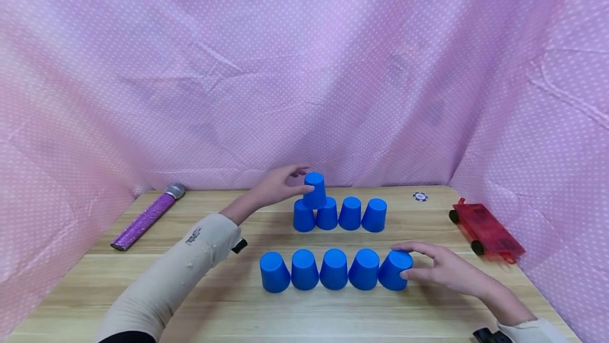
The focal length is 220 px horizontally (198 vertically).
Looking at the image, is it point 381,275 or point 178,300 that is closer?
point 178,300

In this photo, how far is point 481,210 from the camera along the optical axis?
55.7 centimetres

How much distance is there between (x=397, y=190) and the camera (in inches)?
27.22

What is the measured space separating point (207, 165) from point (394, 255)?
56.3cm

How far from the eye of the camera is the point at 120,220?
2.064 ft

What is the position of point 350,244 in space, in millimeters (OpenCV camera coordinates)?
(105, 197, 538)

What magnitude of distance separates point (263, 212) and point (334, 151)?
0.285 metres

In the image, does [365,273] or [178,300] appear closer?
[178,300]

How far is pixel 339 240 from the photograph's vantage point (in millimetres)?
547

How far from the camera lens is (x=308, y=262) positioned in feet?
1.380

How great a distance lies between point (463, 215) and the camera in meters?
0.551

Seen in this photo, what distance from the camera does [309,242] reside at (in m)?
0.548

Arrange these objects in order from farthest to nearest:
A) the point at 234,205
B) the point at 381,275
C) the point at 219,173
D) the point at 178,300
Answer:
1. the point at 219,173
2. the point at 381,275
3. the point at 234,205
4. the point at 178,300

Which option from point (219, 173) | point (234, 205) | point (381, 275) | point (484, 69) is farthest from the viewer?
point (219, 173)

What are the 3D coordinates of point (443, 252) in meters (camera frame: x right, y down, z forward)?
(0.230, 0.151, 0.373)

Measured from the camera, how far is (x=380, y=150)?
612 millimetres

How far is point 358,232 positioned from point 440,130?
1.238 feet

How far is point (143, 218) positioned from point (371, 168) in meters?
0.639

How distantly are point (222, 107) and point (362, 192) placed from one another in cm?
48.0

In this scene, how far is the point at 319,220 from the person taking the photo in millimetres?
576

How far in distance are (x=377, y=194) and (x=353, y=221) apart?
15.7cm

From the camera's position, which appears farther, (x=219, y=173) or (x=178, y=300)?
(x=219, y=173)

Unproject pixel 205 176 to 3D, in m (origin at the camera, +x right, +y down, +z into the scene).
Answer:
(-0.317, 0.017, 0.688)
